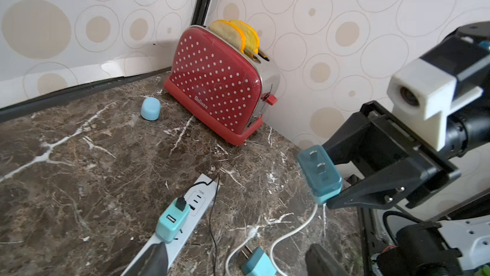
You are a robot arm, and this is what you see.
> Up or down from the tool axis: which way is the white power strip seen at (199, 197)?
Down.
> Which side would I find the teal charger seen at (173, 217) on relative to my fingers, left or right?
Left.
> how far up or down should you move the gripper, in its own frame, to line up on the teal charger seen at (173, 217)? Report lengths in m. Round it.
Down by 0.11 metres.
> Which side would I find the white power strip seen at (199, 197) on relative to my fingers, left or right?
Left.
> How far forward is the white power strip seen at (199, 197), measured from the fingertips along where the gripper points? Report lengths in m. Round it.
0.21 metres.
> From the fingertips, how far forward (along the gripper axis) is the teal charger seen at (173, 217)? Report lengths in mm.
125 millimetres.
